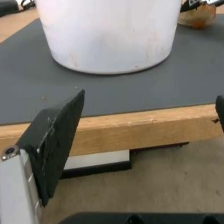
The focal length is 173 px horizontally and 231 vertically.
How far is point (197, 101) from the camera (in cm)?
18.4
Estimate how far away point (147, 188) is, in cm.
103.6
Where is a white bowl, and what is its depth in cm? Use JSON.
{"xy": [108, 19], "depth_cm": 17.9}
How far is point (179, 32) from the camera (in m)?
0.371
